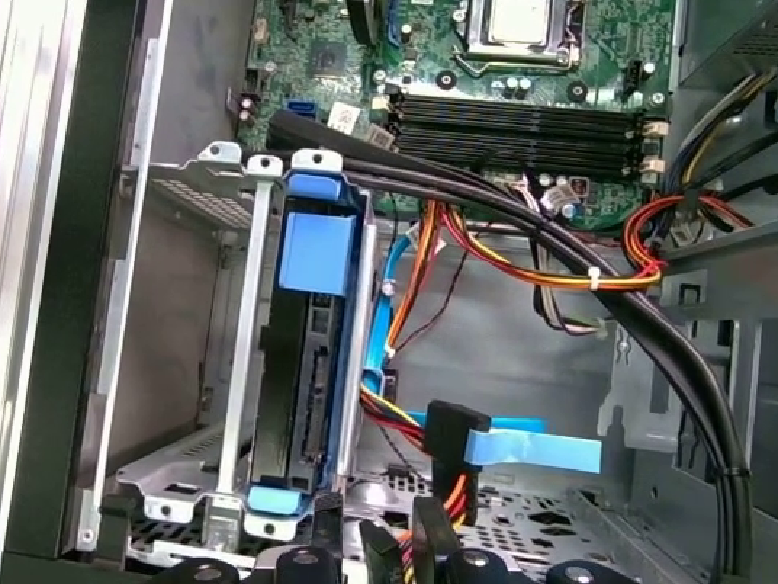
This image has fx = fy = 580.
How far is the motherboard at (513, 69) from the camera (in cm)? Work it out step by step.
Physical span ≈ 24.6 cm
Edges: (252, 41), (669, 87)
Apparent span = √((669 − 252)² + (87 − 41)²) = 420 px
Distance from the camera = focal length × physical span ÷ apparent span = 580 × 24.6 ÷ 420 = 34.0 cm
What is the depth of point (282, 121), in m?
0.282
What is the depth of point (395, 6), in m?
0.341
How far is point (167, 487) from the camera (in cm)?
20.7
